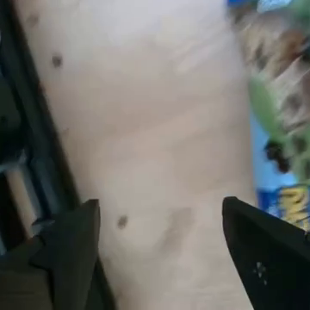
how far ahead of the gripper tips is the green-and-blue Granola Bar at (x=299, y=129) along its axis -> about 2.6 cm
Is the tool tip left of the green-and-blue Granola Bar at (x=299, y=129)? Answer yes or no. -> yes
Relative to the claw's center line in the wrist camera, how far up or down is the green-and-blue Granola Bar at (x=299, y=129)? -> 2.5 cm up
